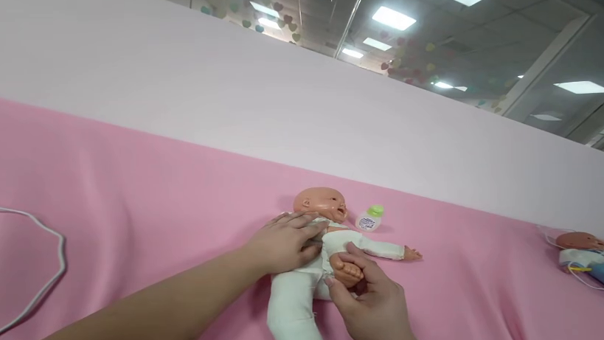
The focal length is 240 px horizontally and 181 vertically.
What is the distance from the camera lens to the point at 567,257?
742mm

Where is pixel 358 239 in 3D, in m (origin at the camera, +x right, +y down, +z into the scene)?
(0.091, 0.147, 0.351)

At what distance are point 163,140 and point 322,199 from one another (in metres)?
0.656

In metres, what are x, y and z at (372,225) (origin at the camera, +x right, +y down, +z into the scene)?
(0.184, 0.191, 0.571)

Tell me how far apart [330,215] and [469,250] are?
0.469m

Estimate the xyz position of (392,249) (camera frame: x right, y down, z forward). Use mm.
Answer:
(199, 231, 474)

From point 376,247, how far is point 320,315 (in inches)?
8.46

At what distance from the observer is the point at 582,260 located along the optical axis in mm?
732

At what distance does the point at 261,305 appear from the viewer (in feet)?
1.032

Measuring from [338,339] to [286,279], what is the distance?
0.409ft

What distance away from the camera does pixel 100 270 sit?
1.086ft

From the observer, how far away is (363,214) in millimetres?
571

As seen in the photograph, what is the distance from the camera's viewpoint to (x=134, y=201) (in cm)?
49.3

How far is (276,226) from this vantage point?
1.227ft

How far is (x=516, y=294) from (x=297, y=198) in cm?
57.5

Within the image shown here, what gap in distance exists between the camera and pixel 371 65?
18.417ft

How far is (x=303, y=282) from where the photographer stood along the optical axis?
1.005 feet
